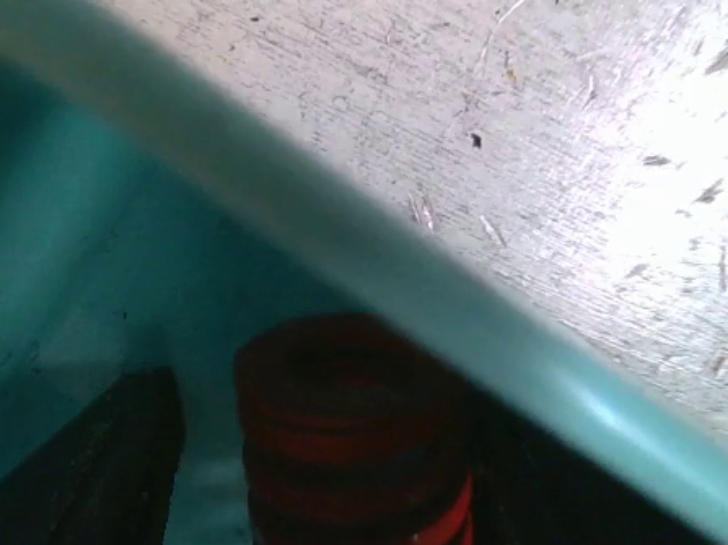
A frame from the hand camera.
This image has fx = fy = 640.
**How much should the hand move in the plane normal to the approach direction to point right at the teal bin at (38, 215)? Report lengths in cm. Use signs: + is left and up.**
(+4.3, +2.7)

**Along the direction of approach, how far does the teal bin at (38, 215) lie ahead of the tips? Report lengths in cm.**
1.2

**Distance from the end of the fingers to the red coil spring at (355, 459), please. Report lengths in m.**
0.015

